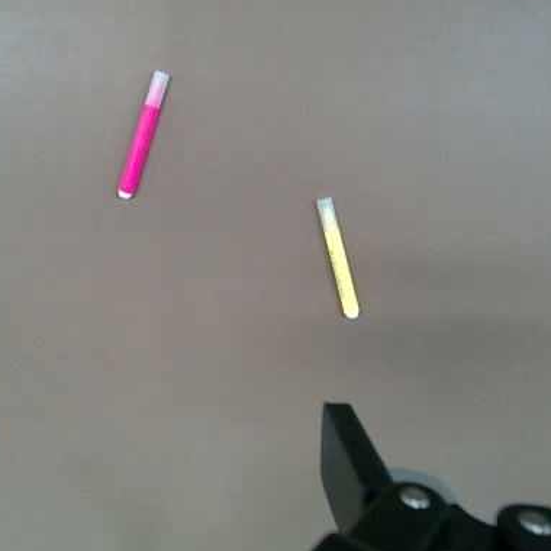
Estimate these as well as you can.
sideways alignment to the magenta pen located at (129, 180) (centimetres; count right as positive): -5.7
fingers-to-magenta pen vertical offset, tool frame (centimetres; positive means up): +4.3
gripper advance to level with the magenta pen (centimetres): 42.3
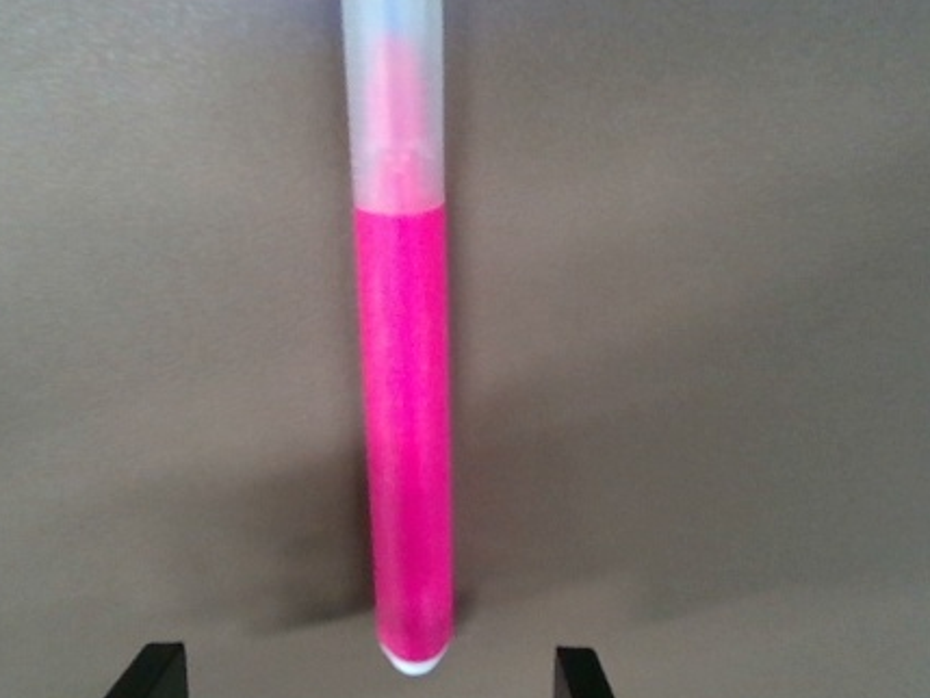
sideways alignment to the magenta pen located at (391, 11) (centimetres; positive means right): +0.4
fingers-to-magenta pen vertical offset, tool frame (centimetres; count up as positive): +11.9
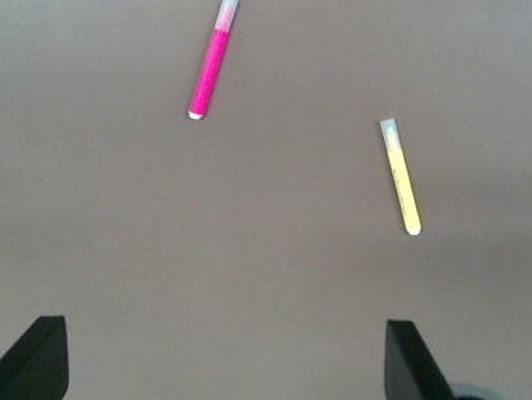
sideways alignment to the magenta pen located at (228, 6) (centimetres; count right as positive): -2.6
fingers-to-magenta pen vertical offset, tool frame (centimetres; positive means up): +14.7
